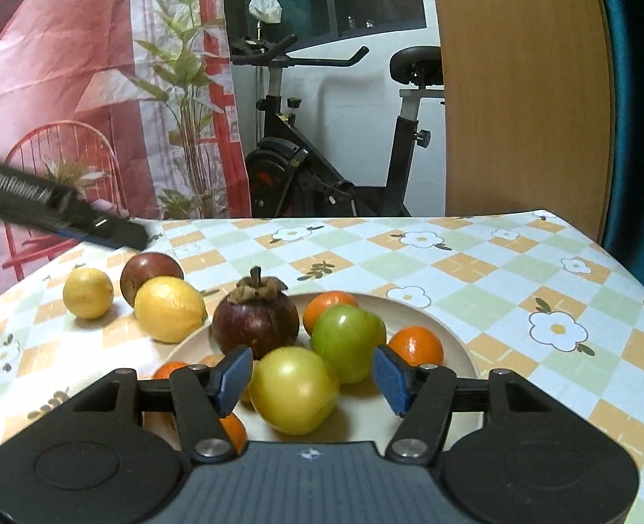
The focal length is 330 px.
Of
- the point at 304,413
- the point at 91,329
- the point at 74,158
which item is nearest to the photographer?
the point at 304,413

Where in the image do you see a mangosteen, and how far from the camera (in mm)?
(256,321), 200 mm

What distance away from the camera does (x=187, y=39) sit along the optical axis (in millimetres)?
925

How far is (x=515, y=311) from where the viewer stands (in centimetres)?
25.5

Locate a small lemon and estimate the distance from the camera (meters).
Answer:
(87, 293), 0.279 meters

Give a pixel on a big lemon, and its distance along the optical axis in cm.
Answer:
[169, 308], 23.9 cm

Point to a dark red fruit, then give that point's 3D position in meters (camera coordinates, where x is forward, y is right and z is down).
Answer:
[150,269], at (0.284, -0.159, 0.006)

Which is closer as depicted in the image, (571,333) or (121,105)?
(571,333)

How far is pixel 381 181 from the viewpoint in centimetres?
131.6

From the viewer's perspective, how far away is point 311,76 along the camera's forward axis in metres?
1.340

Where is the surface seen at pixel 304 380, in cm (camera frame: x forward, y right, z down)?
(14.0, -0.7, 5.1)

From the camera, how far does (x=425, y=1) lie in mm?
912

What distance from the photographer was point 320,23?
1.327 meters

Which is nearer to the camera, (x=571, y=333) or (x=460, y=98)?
(x=571, y=333)

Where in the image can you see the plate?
(452, 332)

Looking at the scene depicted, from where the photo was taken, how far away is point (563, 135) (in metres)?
0.426

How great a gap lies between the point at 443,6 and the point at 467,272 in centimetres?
48.9

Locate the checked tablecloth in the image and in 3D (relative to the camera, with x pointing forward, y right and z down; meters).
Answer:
[514, 269], at (0.322, 0.209, 0.007)

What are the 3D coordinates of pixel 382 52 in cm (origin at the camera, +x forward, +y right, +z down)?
(110.5, 24.3, -81.0)

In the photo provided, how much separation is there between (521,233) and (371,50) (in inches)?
42.36

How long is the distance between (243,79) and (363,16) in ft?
2.161

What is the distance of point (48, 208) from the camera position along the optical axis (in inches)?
5.45

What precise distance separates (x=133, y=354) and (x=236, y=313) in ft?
0.414
